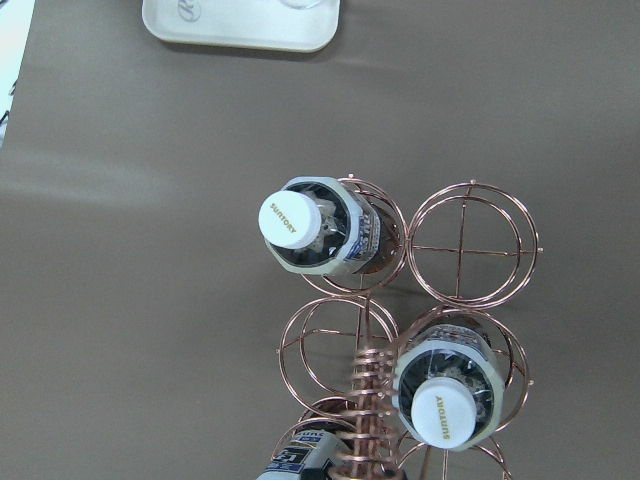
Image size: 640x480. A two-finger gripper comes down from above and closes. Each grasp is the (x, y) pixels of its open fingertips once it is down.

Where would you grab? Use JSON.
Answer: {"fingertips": [[285, 163], [299, 289]]}

